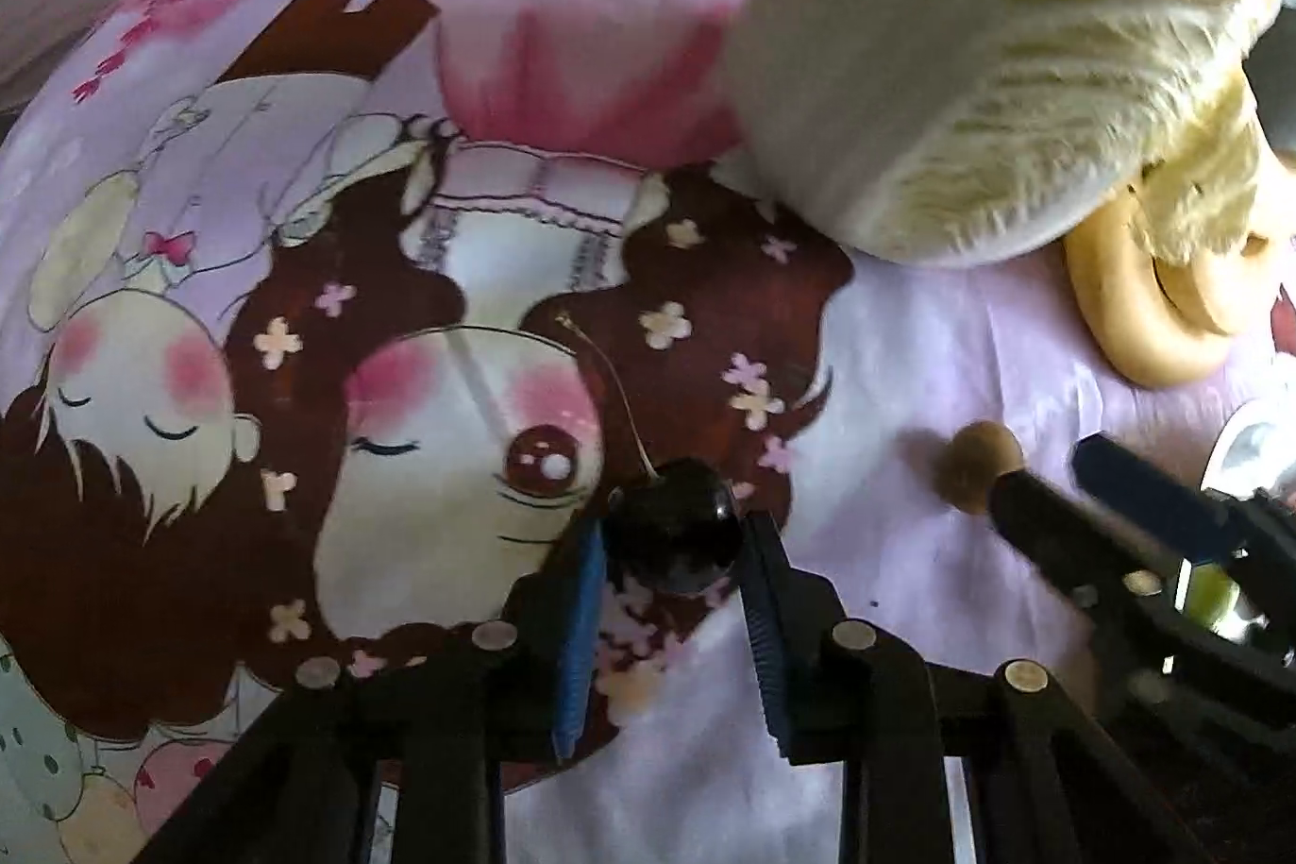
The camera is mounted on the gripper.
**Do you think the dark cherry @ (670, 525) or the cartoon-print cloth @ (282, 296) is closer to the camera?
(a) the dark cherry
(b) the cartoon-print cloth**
a

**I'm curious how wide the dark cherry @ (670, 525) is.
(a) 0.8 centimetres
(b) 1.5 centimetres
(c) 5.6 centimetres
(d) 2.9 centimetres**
d

